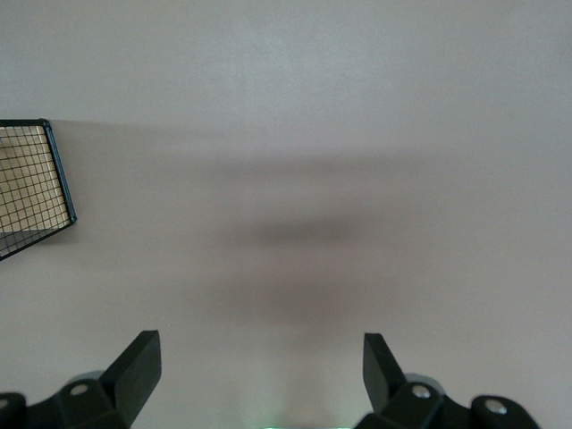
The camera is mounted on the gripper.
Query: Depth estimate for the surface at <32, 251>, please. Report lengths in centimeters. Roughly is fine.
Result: About 56 cm.
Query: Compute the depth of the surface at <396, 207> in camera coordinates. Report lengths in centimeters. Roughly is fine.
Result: About 52 cm.
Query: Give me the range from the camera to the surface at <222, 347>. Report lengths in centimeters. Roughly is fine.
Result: About 60 cm.
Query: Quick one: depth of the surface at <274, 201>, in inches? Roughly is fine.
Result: About 20 in.
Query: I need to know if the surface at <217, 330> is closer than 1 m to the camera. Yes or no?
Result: Yes.
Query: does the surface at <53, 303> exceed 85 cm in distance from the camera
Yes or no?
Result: No.
